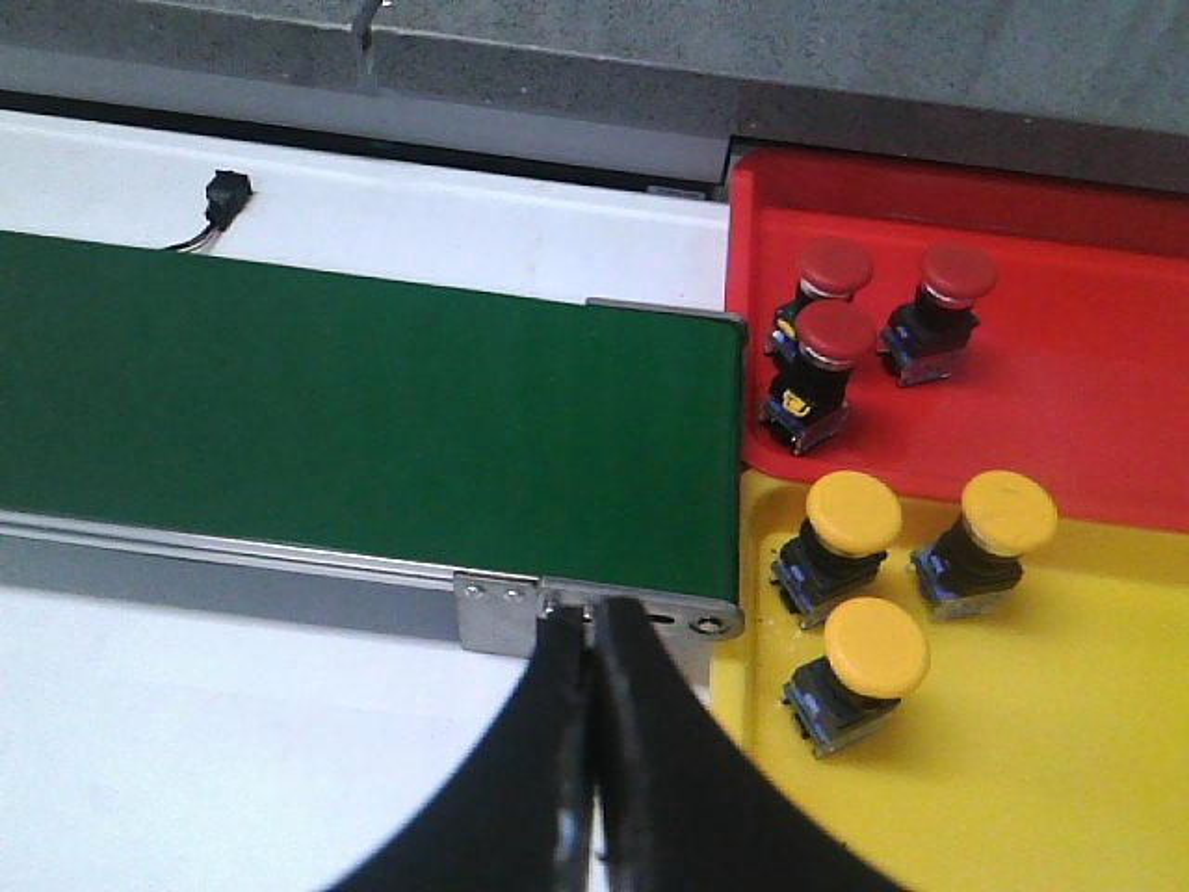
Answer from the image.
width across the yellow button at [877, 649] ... 0.037 metres
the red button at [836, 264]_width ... 0.036 metres
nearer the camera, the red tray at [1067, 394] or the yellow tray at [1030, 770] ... the yellow tray
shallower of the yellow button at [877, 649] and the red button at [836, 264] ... the yellow button
